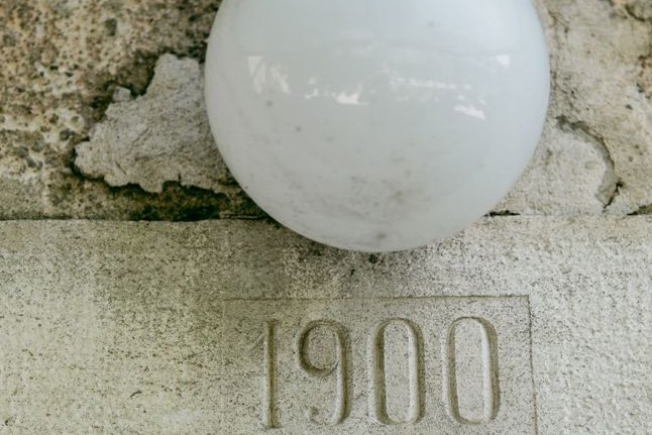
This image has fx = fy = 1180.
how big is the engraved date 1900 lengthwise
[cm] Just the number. 19.5
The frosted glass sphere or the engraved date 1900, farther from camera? engraved date 1900
